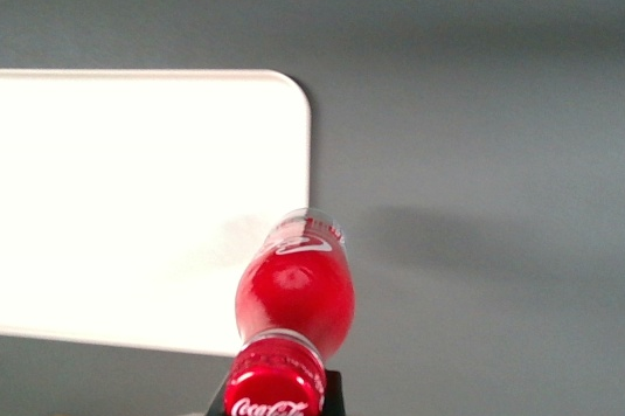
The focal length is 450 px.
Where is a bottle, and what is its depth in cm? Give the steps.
Pixel: (294, 291)
Edges: (237, 322), (346, 335)
Size in pixels = √((346 − 237)² + (335 − 322)²) = 110 px
Actual size ≈ 4.3 cm
Depth = focal length × actual size / size in pixels = 450 × 4.3 / 110 = 17.6 cm
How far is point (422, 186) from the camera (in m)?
0.39
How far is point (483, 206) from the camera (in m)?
0.39
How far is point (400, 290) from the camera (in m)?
0.42
